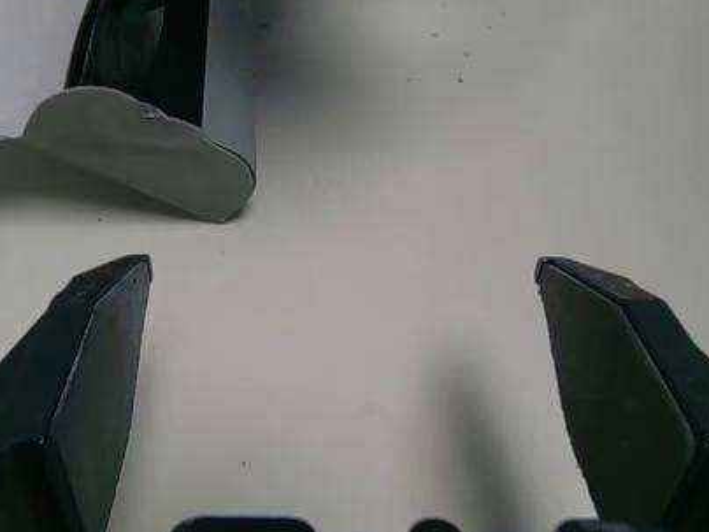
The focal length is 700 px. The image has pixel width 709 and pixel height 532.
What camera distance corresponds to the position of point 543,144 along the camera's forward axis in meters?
0.21

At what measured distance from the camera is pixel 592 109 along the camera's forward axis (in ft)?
0.72

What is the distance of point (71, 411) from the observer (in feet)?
0.27

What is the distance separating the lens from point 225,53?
0.20m

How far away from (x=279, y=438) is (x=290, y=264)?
0.05 meters

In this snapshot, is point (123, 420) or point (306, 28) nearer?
point (123, 420)

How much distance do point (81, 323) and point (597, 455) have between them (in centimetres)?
7.6

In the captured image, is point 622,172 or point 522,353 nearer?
point 522,353

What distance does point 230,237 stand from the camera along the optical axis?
0.18 meters

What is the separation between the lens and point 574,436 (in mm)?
112

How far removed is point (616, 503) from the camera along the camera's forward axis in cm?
9.7

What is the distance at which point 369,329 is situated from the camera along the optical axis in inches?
6.60

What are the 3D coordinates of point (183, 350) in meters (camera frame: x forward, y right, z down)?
(0.161, -0.040, 0.020)

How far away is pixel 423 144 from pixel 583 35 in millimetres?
83

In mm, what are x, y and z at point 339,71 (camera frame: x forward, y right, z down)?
(227, -5, -64)

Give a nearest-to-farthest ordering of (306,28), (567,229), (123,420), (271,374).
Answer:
(123,420)
(271,374)
(567,229)
(306,28)

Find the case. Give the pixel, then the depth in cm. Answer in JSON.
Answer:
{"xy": [83, 151], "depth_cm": 16.6}

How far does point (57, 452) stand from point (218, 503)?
0.224 ft
